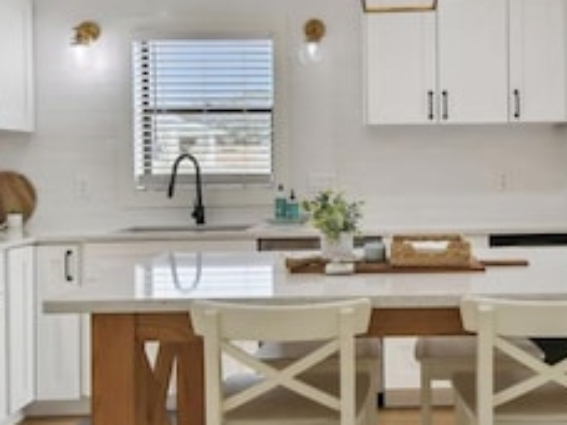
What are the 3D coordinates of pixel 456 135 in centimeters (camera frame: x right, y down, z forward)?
(111, -49, 471)

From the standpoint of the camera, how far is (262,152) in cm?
487

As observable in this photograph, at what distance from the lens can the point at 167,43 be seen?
4.92 metres

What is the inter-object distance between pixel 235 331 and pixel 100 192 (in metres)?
3.33

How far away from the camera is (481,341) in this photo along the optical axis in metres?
1.82

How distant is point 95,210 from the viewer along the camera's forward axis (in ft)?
16.6

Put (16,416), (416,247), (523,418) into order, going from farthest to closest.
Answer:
(16,416), (416,247), (523,418)

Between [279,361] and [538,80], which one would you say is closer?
[279,361]

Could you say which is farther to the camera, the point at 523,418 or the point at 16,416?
the point at 16,416

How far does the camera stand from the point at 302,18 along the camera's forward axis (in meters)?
4.82

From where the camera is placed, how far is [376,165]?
4.81 meters

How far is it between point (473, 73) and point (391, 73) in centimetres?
49

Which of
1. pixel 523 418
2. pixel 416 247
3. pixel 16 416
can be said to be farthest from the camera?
pixel 16 416

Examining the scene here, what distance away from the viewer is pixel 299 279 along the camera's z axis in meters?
2.34

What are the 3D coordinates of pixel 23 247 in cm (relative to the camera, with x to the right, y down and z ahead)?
(-131, 17, 426)

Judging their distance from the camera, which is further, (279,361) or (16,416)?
(16,416)

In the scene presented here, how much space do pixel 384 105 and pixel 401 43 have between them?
388mm

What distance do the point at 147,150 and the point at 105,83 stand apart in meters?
0.50

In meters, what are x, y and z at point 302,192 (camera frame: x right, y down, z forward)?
(0.14, -0.14, 4.89)

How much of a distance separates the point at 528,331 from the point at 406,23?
119 inches

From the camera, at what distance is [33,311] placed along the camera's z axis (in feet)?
14.3

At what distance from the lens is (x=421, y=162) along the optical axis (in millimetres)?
4763

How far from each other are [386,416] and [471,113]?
1798 millimetres
